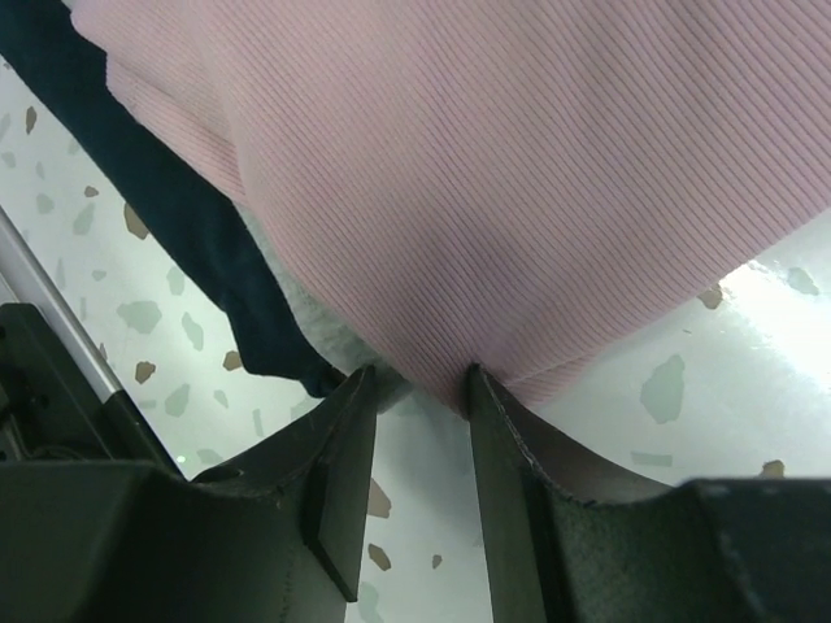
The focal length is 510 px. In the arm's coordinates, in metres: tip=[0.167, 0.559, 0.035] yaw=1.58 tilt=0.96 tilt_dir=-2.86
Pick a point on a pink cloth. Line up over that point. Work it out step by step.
Pink cloth: at (500, 182)
Going straight down, the gripper lands at: (421, 380)
Gap right in the picture ≈ 0.028 m
Gap up in the picture ≈ 0.050 m
Picture right, in the arm's axes = (cos(yaw), sin(yaw)) = (cos(1.58), sin(1.58)) = (-0.009, 1.000)
Picture up, in the arm's axes = (-sin(yaw), cos(yaw)) = (-1.000, -0.009)
Move = gap right * picture right + gap up * picture up = 0.028 * (-0.009, 1.000) + 0.050 * (-1.000, -0.009) = (-0.050, 0.028) m
Goal = tip + move = (0.167, 0.559) + (-0.050, 0.028) = (0.117, 0.587) m
Distance to move = sqrt((-0.050)^2 + 0.028^2) = 0.057 m
Lined up before the move (within 0.02 m)? 0.057 >= 0.02, so no
